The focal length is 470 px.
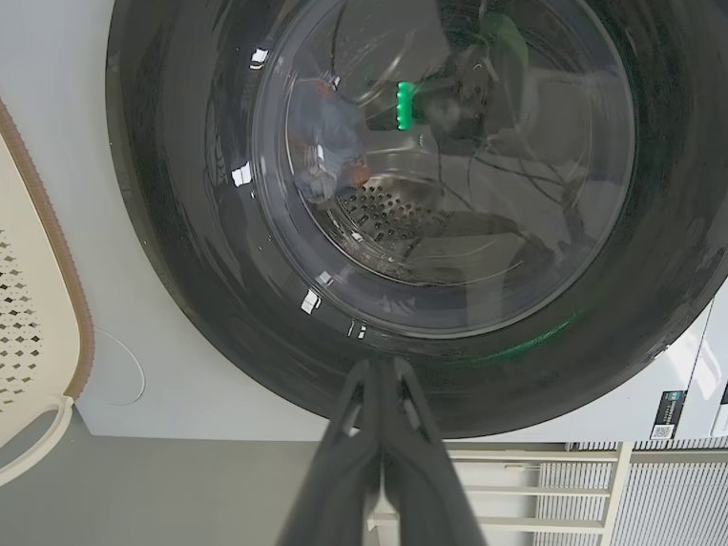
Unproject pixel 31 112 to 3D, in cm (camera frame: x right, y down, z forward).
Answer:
(-26.9, -13.0, 38.8)

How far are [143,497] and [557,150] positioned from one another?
27.79 inches

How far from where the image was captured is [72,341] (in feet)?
1.37

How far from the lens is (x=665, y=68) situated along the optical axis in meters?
0.29

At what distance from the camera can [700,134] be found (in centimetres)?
28.9

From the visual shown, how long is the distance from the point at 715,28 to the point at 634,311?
0.630ft

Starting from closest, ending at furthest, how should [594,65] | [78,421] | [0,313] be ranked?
[594,65], [0,313], [78,421]

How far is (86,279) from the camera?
0.46 meters

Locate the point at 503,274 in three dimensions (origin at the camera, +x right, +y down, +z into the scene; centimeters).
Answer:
(12.0, 0.2, 39.5)

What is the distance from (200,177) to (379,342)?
0.636 ft

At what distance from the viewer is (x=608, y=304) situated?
347 mm

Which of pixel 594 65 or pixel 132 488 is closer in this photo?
pixel 594 65

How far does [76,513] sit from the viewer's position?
553mm

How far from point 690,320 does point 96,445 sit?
0.66 meters

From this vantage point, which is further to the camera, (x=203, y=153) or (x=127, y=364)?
(x=127, y=364)

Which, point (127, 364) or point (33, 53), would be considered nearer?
point (33, 53)

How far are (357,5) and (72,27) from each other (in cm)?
20.9

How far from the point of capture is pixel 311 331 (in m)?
0.40

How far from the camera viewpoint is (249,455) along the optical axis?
3.279ft

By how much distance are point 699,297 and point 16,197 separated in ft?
1.75

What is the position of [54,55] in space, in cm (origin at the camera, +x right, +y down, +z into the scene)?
(-23.4, -16.5, 36.3)

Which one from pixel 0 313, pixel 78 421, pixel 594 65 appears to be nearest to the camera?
pixel 594 65

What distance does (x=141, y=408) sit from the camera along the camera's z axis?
52.4 cm
